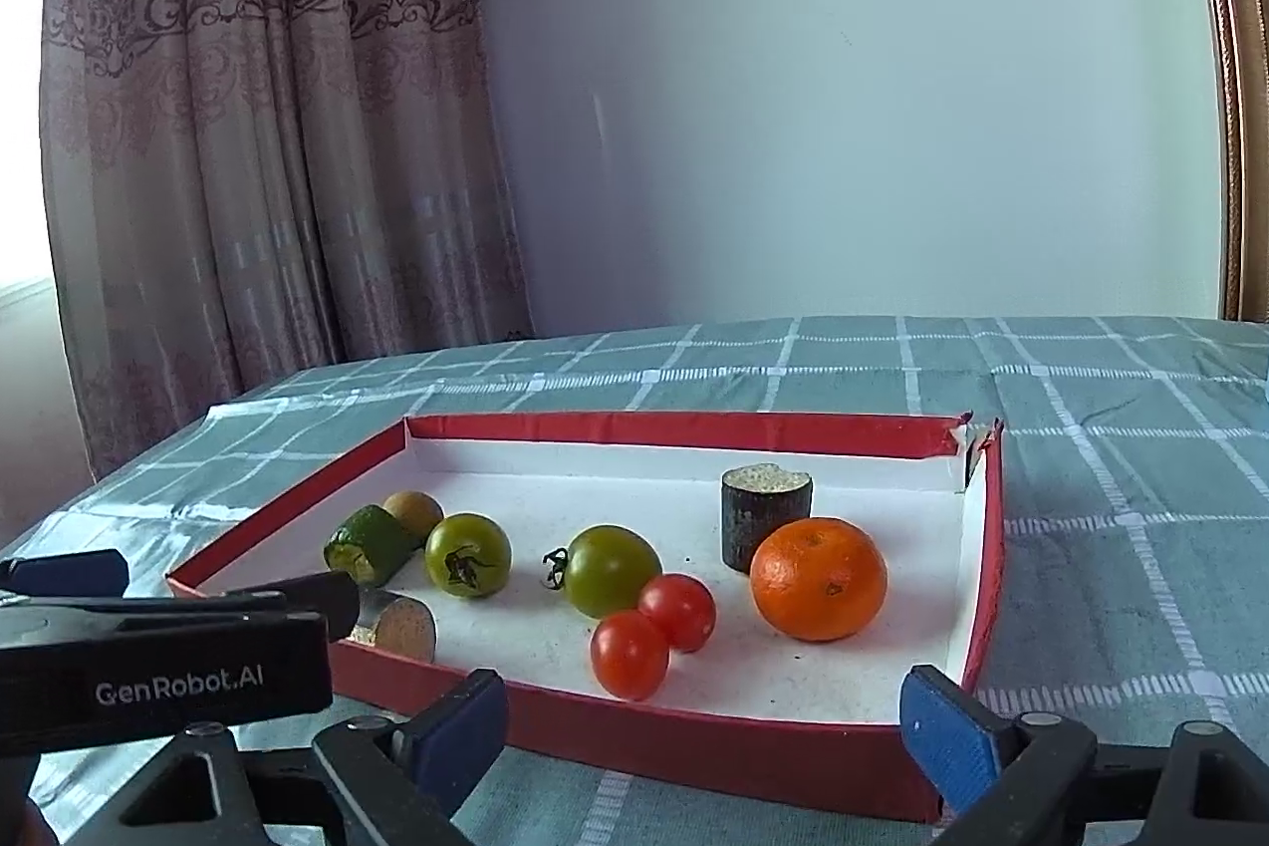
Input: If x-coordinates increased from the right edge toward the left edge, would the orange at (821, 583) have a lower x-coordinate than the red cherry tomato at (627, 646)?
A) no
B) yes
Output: B
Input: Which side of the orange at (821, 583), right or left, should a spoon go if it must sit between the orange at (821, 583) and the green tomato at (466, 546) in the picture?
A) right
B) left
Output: B
